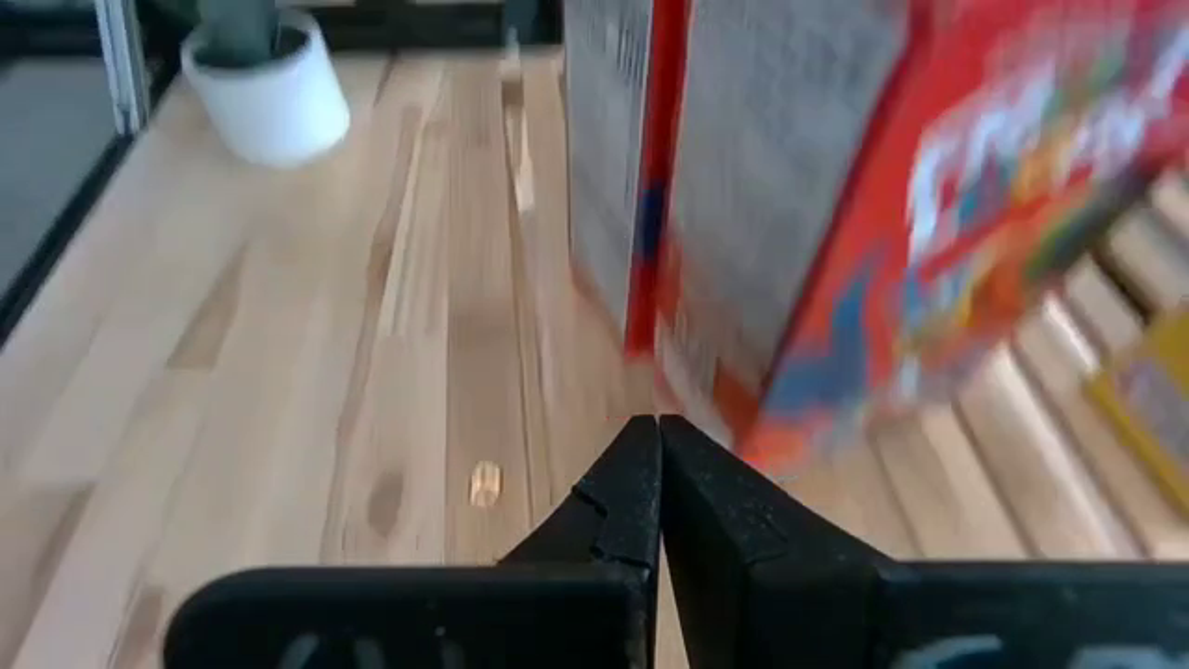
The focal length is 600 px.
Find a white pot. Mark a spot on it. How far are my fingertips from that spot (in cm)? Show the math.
Where the fingertips would meet: pixel (665, 439), depth: about 10.9 cm
White pot: pixel (274, 103), depth: about 43.8 cm
Forward = object depth - fingertip depth = 43.8 - 10.9 = 32.9 cm
Right of the fingertips: about -25.5 cm
Down from the fingertips: about -19.0 cm
Total distance = sqrt(forward^2 + right^2 + down^2) = sqrt(32.9^2 + (-25.5)^2 + (-19.0)^2) = 45.8 cm
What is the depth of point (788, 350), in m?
0.092
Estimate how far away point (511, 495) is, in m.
0.146
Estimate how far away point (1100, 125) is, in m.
0.077
